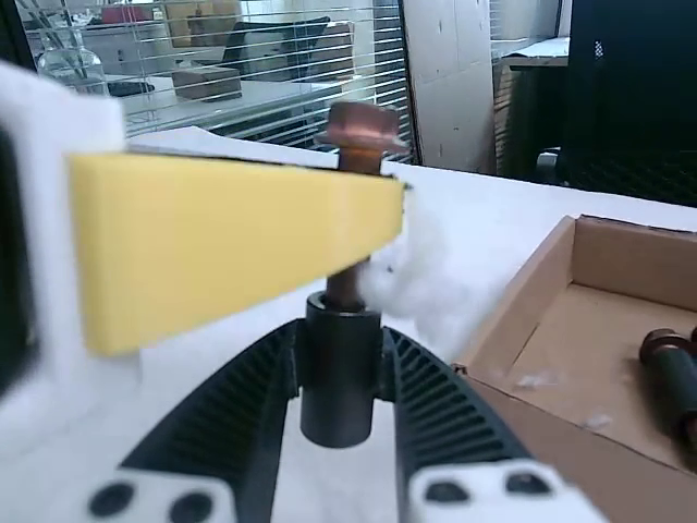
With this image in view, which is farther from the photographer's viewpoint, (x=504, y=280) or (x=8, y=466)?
(x=504, y=280)

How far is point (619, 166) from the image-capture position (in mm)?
665

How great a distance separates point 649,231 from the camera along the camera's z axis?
0.250 meters

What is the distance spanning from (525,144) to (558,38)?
1.431ft

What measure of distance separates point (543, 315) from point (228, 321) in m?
0.172

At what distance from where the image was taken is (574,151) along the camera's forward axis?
0.687 metres

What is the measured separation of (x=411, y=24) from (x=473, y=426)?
3.432 feet

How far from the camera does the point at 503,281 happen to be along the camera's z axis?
0.300 m

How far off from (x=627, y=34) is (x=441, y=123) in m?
0.580

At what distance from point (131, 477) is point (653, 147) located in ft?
2.355

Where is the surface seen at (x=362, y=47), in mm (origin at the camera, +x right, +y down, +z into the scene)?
(9, -529, 1216)

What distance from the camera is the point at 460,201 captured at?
427 millimetres

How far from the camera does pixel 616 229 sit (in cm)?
25.7

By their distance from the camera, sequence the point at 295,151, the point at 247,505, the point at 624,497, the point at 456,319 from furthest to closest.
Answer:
1. the point at 295,151
2. the point at 456,319
3. the point at 624,497
4. the point at 247,505

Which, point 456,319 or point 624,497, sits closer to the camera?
point 624,497

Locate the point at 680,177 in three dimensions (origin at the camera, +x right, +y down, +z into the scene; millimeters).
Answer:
(411, -109, 630)

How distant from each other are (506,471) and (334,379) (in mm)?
51

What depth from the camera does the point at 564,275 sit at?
0.898 feet

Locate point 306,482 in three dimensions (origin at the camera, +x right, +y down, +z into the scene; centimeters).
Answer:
(-1.9, 8.1, 18.0)

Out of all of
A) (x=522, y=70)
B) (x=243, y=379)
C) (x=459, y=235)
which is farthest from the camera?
(x=522, y=70)

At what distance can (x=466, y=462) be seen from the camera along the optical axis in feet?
0.272

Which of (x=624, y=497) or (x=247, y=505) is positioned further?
(x=624, y=497)

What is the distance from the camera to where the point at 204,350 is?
0.254 meters
